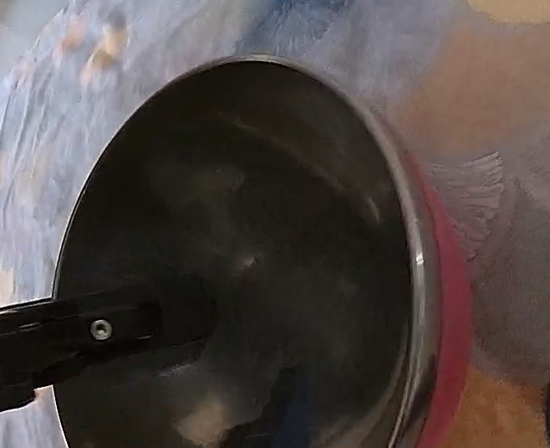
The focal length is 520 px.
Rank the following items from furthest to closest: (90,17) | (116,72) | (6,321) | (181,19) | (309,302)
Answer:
(90,17) → (116,72) → (181,19) → (309,302) → (6,321)

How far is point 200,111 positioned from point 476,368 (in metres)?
0.101

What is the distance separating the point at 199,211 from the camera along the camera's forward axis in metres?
0.153

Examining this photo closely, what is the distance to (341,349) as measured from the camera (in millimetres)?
135

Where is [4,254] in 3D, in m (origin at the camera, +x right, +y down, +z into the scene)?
(-0.212, 0.020, 0.358)

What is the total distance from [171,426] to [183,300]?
0.123ft

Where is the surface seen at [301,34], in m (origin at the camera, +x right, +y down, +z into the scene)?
(0.008, -0.076, 0.200)

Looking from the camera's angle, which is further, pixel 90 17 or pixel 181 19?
pixel 90 17

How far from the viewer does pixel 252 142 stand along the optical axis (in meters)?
0.141

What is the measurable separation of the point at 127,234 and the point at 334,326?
0.068m

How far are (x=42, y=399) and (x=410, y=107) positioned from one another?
25.9 centimetres

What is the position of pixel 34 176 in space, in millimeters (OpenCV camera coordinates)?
(-179, -35, 348)

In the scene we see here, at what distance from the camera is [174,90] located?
0.447 feet

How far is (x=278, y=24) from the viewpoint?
211 mm

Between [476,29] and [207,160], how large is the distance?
0.093m

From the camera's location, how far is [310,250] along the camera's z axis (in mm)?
146

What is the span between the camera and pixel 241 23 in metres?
0.229

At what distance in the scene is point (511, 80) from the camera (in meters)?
0.136

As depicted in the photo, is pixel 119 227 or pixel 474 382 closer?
pixel 474 382

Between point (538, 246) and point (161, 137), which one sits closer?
point (538, 246)

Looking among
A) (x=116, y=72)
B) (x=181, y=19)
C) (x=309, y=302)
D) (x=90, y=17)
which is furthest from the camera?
(x=90, y=17)

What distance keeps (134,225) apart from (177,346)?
38 millimetres

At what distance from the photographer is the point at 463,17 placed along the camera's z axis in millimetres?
152
